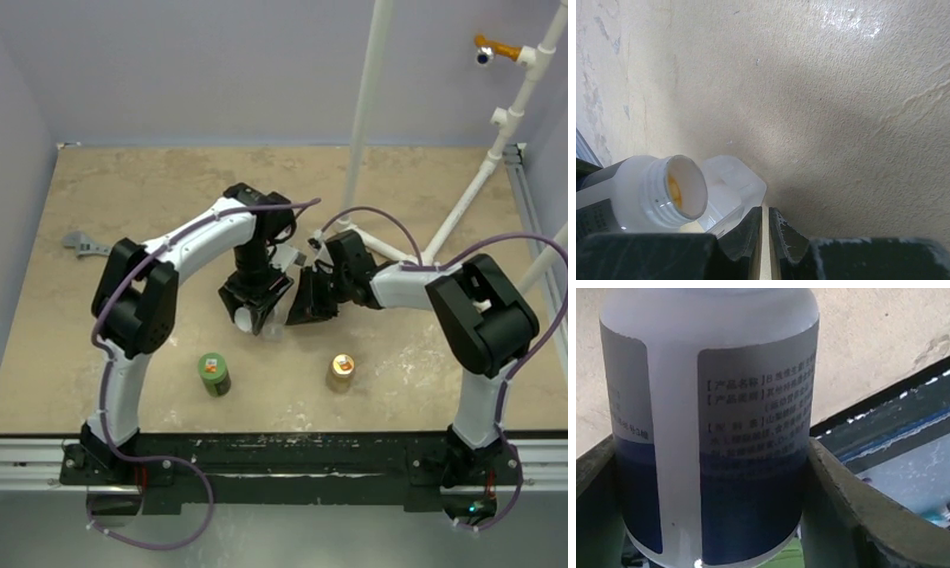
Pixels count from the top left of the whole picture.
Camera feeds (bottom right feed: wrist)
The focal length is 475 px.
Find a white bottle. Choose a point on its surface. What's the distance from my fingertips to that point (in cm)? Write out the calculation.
Where the fingertips would meet: at (715, 441), depth: about 14.8 cm
White bottle: at (706, 404), depth: about 9.4 cm
Ahead = object depth - fingertip depth = 9.4 - 14.8 = -5.4 cm
Right of the fingertips: about 0.1 cm
Down from the fingertips: about -1.6 cm
Distance = sqrt(ahead^2 + right^2 + down^2) = sqrt((-5.4)^2 + 0.1^2 + (-1.6)^2) = 5.6 cm
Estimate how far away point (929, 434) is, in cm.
38.6
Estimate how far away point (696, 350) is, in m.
0.089
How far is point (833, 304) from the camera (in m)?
0.219
